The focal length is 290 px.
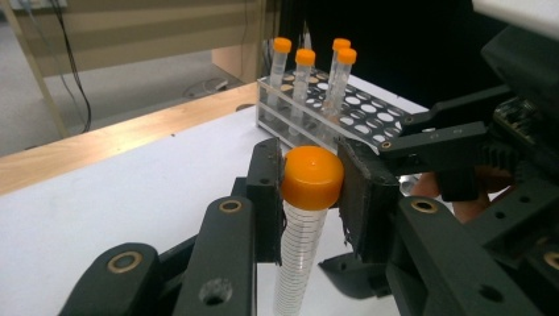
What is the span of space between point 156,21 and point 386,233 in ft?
5.171

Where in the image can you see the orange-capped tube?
(306,217)

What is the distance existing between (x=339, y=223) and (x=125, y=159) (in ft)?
0.846

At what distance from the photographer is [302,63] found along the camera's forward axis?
314mm

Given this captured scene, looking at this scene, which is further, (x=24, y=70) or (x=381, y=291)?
(x=24, y=70)

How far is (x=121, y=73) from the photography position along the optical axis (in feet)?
6.825

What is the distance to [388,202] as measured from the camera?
73 mm

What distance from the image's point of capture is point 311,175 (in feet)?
0.285

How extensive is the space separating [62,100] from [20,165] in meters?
1.262

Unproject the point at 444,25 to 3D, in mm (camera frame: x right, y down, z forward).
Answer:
(542, -433, 928)

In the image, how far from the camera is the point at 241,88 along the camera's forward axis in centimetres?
55.3

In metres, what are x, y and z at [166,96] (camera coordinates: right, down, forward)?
(-0.738, -0.402, 1.874)

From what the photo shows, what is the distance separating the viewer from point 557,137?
106 mm

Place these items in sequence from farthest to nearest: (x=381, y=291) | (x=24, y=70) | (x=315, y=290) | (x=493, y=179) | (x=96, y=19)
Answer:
(x=24, y=70), (x=96, y=19), (x=315, y=290), (x=493, y=179), (x=381, y=291)

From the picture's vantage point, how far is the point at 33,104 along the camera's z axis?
1.664m

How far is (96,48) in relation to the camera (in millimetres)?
1273

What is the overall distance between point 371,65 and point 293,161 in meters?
1.263
